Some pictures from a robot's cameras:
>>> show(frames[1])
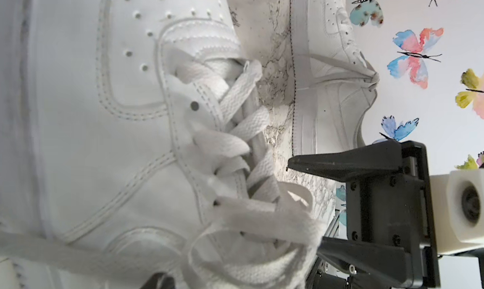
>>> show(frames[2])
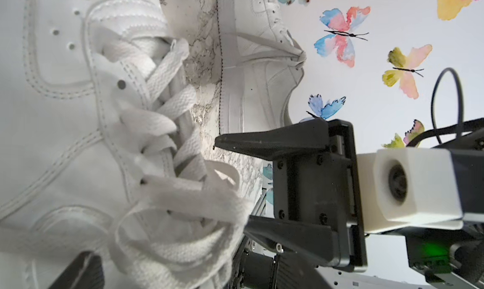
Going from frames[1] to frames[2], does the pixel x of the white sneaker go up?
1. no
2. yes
1
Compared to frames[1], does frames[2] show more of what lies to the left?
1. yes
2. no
2
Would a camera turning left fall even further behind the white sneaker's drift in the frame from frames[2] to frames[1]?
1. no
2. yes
2
